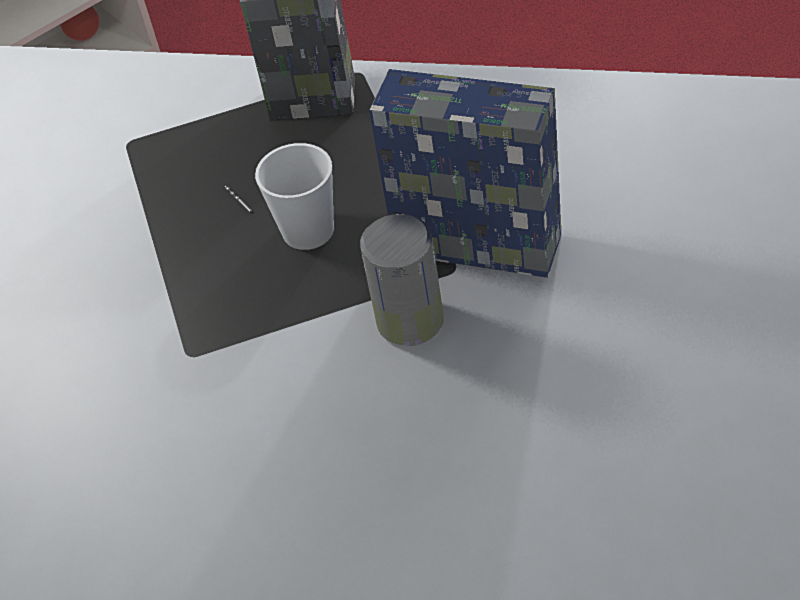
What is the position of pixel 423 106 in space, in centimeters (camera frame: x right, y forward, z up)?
(2.1, 129.1, 17.6)

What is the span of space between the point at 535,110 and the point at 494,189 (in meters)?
0.09

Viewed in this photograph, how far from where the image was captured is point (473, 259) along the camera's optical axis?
1412mm

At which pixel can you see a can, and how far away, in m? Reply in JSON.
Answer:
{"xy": [402, 279], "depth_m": 1.287}

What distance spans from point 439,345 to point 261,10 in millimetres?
411

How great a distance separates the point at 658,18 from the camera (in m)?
2.99

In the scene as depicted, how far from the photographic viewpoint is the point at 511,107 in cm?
127.6

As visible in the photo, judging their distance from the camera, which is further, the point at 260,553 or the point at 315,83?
the point at 315,83

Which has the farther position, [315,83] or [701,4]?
[701,4]

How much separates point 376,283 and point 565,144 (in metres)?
0.33

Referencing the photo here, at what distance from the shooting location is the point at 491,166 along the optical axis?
130.4cm

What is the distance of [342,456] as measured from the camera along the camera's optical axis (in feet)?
4.23

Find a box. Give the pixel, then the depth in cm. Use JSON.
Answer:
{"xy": [472, 167], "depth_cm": 131.2}

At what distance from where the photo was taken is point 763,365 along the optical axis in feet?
4.27

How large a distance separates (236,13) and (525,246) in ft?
6.41

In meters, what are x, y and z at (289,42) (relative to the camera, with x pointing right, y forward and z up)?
(-0.118, 1.515, 0.275)

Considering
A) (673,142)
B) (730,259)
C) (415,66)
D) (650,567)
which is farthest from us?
(415,66)

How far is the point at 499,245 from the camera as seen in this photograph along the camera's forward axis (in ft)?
4.54

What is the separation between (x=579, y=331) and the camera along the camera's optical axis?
1.35 m
